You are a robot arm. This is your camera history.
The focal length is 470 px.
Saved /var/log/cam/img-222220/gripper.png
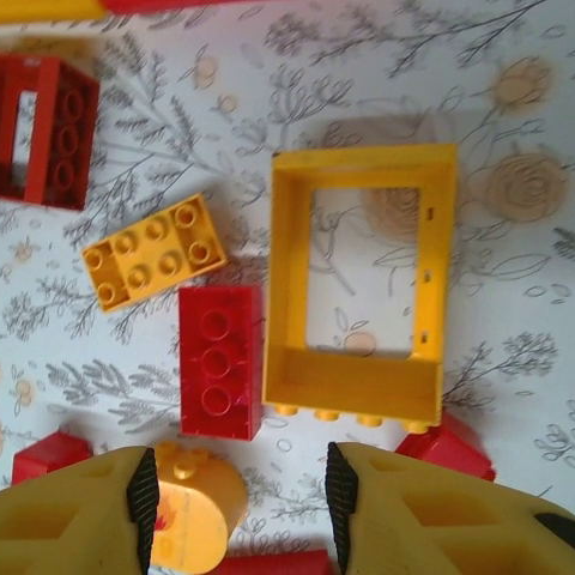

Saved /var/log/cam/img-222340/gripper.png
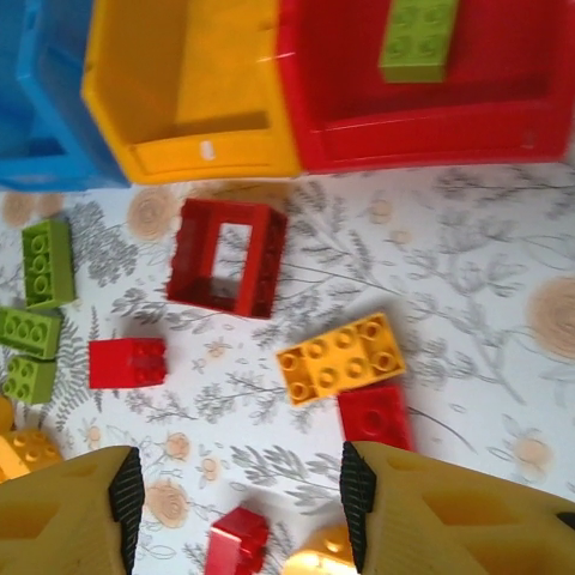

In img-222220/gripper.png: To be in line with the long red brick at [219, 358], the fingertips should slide 0.7cm to the left.
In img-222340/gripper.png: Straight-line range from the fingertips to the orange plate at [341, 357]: 16.0cm.
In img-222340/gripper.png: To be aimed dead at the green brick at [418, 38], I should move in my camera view up.
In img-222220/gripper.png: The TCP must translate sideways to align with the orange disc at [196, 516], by 1.7cm to the left.
